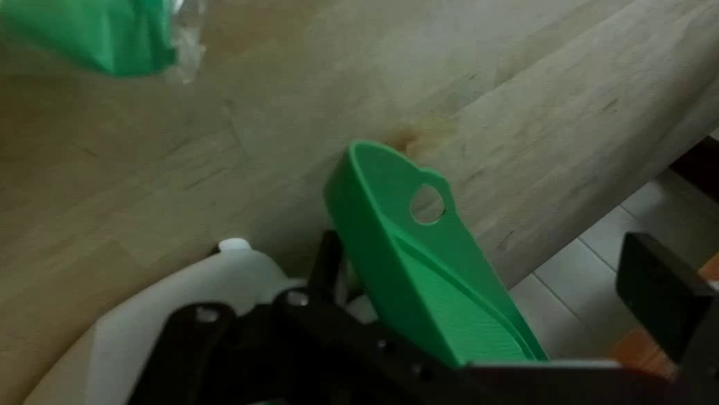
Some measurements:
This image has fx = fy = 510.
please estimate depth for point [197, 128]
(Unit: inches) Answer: 6.8 in
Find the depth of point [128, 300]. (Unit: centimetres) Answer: 21.0 cm
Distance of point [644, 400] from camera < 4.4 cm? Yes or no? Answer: no
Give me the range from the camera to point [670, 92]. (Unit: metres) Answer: 0.436 m
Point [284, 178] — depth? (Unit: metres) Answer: 0.217 m
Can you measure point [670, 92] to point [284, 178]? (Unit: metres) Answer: 0.388 m
